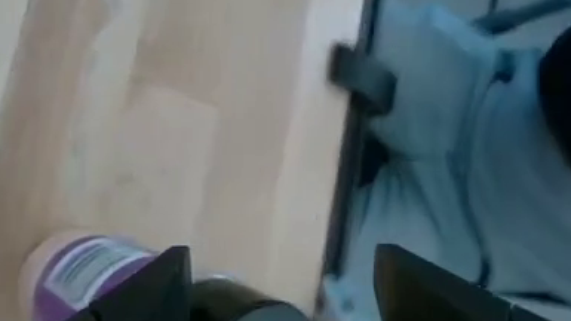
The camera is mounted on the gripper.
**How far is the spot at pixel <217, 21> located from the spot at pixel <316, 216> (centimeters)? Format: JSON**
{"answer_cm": 12.2}

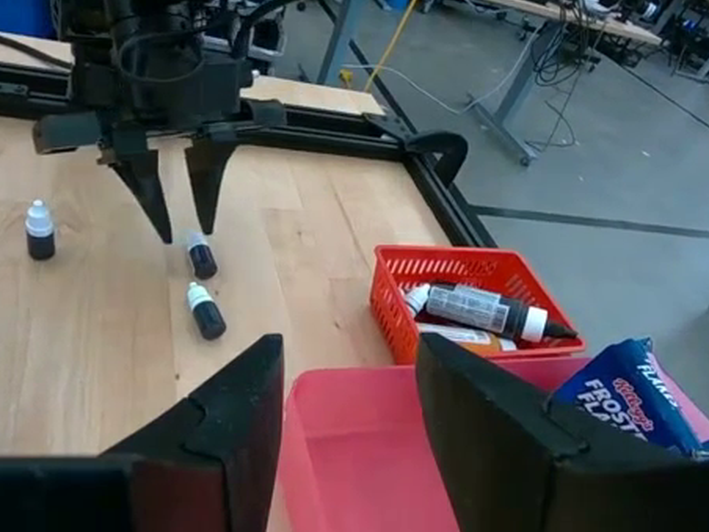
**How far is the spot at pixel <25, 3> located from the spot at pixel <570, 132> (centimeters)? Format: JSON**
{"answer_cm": 317.6}

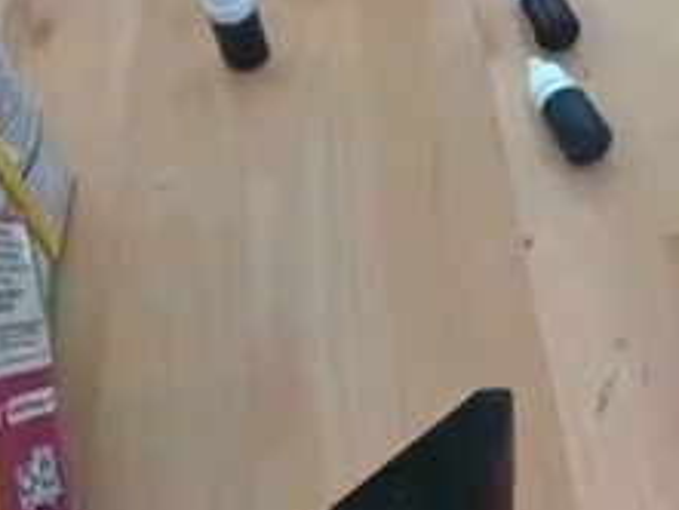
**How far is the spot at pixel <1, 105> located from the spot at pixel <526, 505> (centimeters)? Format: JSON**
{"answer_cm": 20.2}

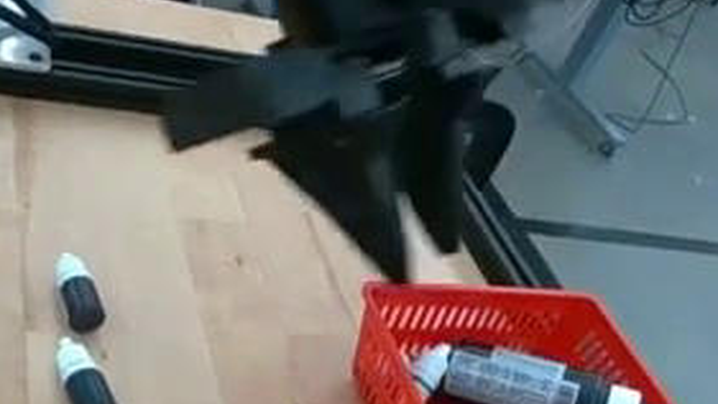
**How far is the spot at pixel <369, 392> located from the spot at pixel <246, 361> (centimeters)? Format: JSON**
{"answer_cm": 6.5}

